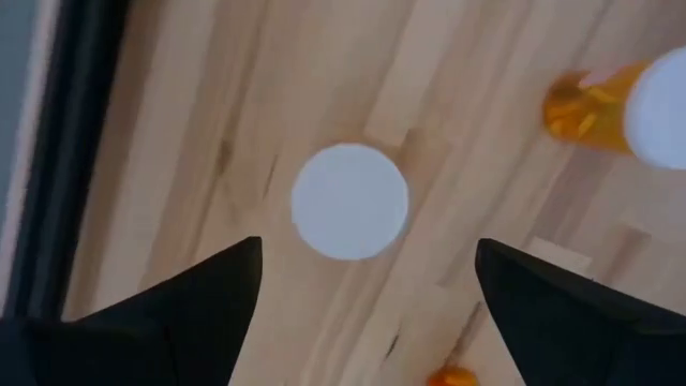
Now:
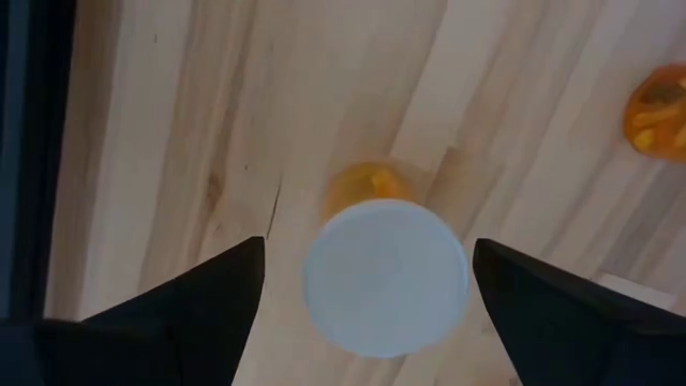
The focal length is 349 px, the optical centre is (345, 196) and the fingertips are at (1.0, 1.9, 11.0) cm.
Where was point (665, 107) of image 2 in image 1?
[569, 103]
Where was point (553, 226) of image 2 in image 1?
[492, 196]
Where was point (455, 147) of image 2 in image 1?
[414, 129]
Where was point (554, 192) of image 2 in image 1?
[492, 167]
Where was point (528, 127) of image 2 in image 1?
[471, 114]
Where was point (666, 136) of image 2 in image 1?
[572, 125]
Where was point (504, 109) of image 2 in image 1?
[452, 100]
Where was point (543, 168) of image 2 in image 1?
[483, 148]
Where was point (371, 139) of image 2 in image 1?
[349, 117]
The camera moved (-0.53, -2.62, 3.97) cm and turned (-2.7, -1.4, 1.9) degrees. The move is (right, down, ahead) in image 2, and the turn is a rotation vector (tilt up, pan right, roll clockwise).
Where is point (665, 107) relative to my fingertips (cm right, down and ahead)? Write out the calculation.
Match in image 1: (569, 103)
Lens distortion: small
Without the rotation = (569, 103) rotated by (2.7, 1.4, -1.9) degrees = (581, 76)
Disparity in x = 581 − 665 = -84 px
Pixels from centre = 581 − 345 = 236 px
Depth = (focal length × move right − pixels from centre × move ahead) / disparity = (349 × (-0.53) − 236 × 3.97) / (-84) = (-184.97 − 936.92) / (-84) = -1121.89 / (-84) = 13.4 cm
Right of the camera ≈ 12.5 cm
Down from the camera ≈ -3.4 cm
From the fingertips = (right, down, depth) − fingertips = (12.5, -3.4, 13.4) − (1.0, 1.9, 11.0) = (11.5, -5.3, 2.4) cm
Between the fingers? no
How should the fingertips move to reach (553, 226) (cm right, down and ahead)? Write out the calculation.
Match in image 1: (492, 196)
Lens distortion: small
Without the rotation = (492, 196) rotated by (2.7, 1.4, -1.9) degrees = (502, 174)
Disparity in y = 174 − 226 = -52 px
Pixels from centre = 174 − 196 = -22 px
Depth = (focal length × move down − pixels from centre × move ahead) / disparity = (349 × (-2.62) − (-22) × 3.97) / (-52) = (-914.38 − (-87.34)) / (-52) = -827.04 / (-52) = 15.9 cm
Right of the camera = (x − centre x) × depth / focal length = (553 − 345) × 15.9 / 349 = 9.5 cm
Down from the camera = (y − centre y) × depth / focal length = (226 − 196) × 15.9 / 349 = 1.4 cm
From the fingertips = (right, down, depth) − fingertips = (9.5, 1.4, 15.9) − (1.0, 1.9, 11.0) = (8.5, -0.5, 4.9) cm
Between the fingers? no
